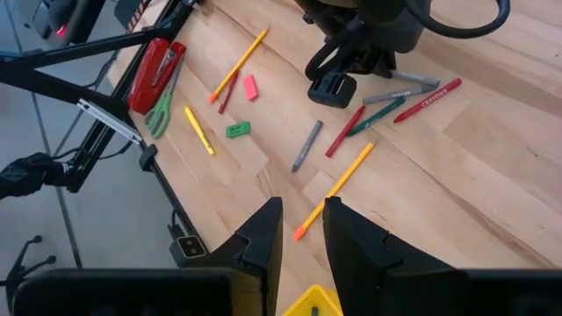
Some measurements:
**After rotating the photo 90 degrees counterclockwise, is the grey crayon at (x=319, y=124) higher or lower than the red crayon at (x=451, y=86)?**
Lower.

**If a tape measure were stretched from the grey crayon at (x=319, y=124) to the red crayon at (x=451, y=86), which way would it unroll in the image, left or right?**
Right.

